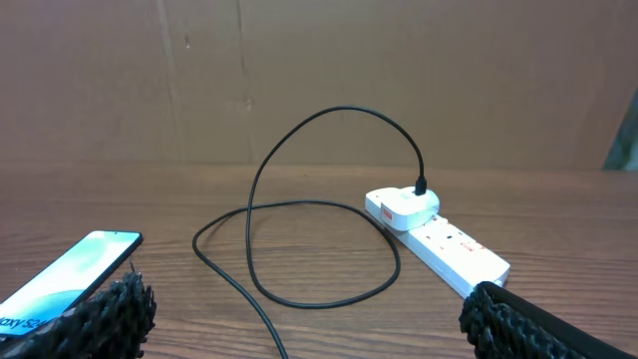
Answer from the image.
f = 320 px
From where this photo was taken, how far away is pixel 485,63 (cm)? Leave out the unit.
53.7
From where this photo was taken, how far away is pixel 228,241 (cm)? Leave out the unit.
42.0
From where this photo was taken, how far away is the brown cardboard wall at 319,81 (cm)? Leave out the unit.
57.4
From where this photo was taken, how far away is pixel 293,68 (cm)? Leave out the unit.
56.8
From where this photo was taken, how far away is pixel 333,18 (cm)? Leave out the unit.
53.0
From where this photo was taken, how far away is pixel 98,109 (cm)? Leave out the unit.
63.1
